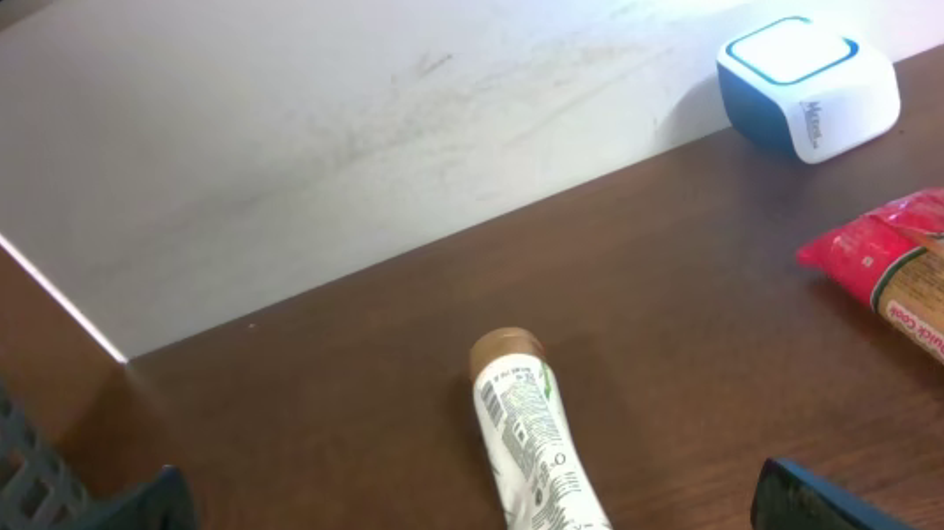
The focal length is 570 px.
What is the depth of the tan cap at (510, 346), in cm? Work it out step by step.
Real span ≈ 4.1 cm
Opposite edges: (471, 358), (537, 339)
Span in pixels = √((537 − 471)² + (358 − 339)²) = 69 px
Depth = focal length × real span / span in pixels = 570 × 4.1 / 69 = 33.9 cm
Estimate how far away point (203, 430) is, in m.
0.503
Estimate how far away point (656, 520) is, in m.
0.262
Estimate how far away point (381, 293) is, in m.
0.588
